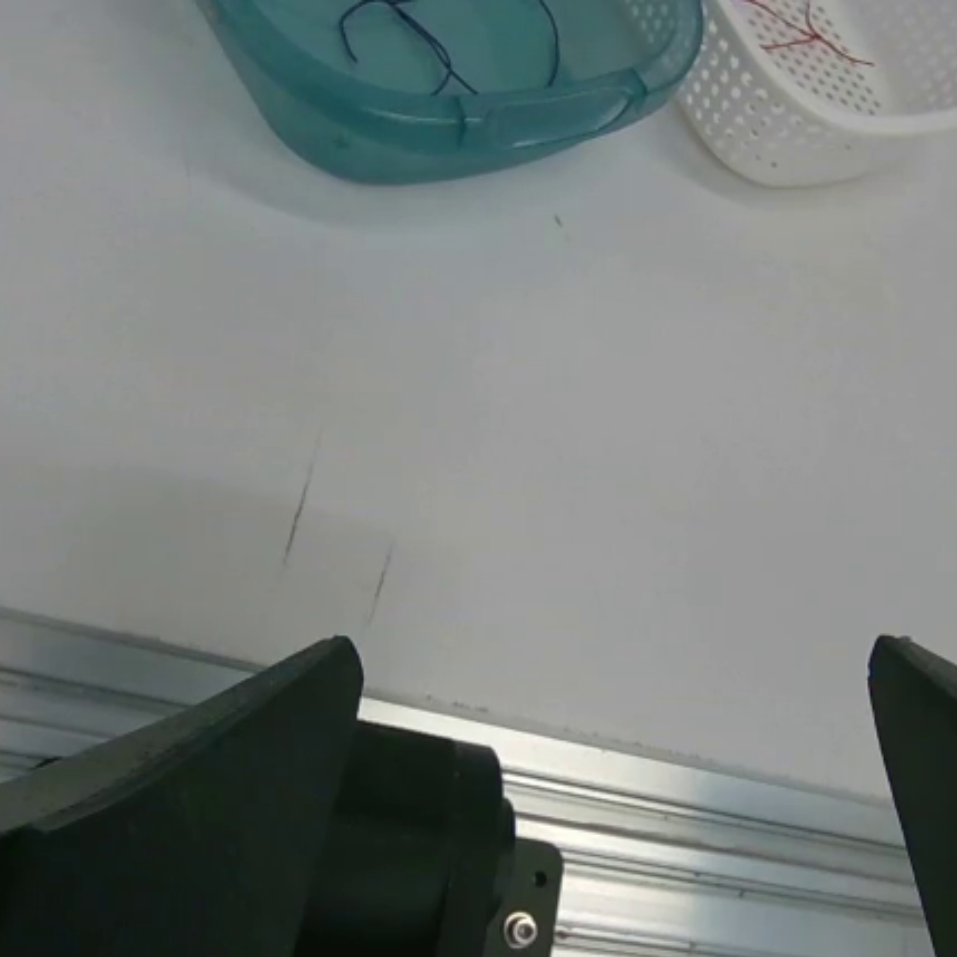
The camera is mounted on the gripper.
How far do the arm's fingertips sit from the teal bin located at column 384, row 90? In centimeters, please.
32.0 centimeters
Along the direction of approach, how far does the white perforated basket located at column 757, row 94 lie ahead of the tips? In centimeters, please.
42.1 centimeters
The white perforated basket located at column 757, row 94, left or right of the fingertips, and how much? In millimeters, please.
right: 96 millimeters
